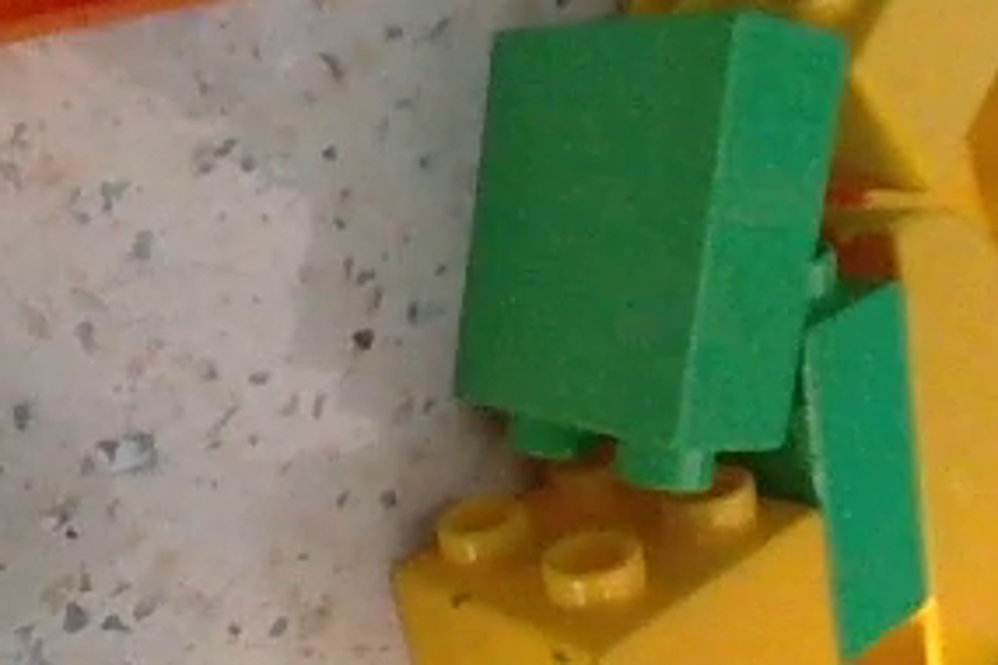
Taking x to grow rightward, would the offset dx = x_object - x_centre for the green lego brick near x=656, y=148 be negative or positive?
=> positive
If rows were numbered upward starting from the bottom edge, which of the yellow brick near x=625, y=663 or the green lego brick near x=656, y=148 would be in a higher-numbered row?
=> the green lego brick
